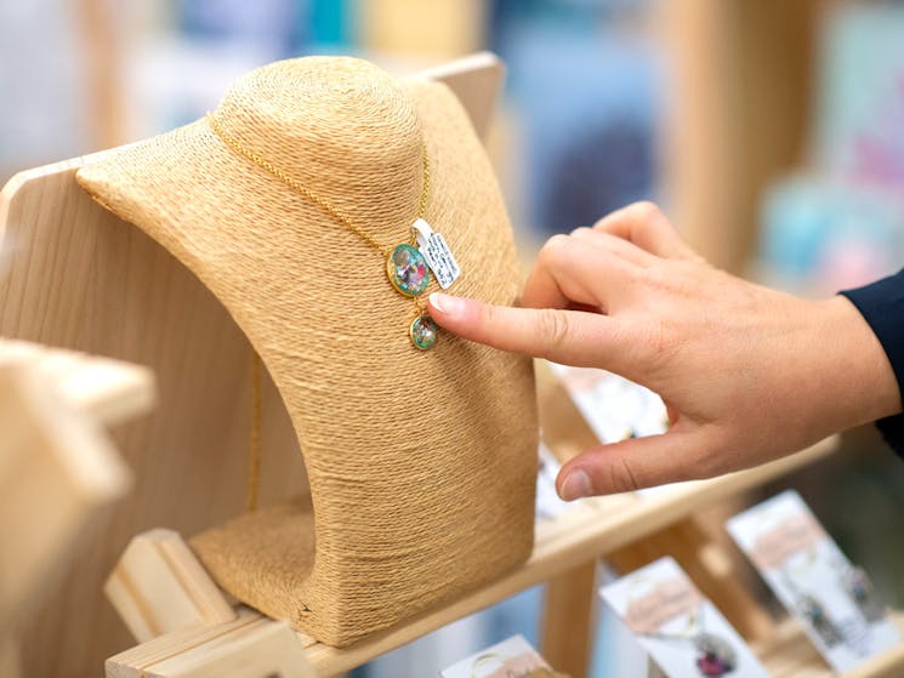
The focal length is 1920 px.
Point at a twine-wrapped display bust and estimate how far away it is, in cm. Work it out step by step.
Position in the image: (350, 339)
Endpoints: (282, 62), (418, 610)
Span in the image = √((418 - 282)² + (610 - 62)²) = 565 px
True span ≈ 22.0 cm
Depth = focal length × true span / span in the image = 1920 × 22.0 / 565 = 74.8 cm
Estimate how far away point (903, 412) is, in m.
0.84
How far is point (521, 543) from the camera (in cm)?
81.0
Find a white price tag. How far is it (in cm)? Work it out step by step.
Position in the image: (437, 254)
Endpoints: (418, 220), (452, 283)
Span in the image = √((452 - 418)² + (283 - 220)²) = 72 px
True span ≈ 2.9 cm
Depth = focal length × true span / span in the image = 1920 × 2.9 / 72 = 77.3 cm
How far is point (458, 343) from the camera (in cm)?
77.0
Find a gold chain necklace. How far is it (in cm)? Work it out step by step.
Position in the image: (396, 258)
Endpoints: (209, 113), (437, 329)
Span in the image = √((437 - 209)² + (329 - 113)²) = 314 px
True span ≈ 12.3 cm
Depth = focal length × true span / span in the image = 1920 × 12.3 / 314 = 75.2 cm
